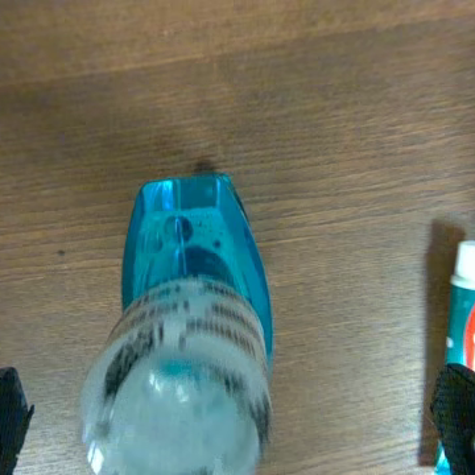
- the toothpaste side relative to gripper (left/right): Right.
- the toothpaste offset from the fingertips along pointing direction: 115 mm.
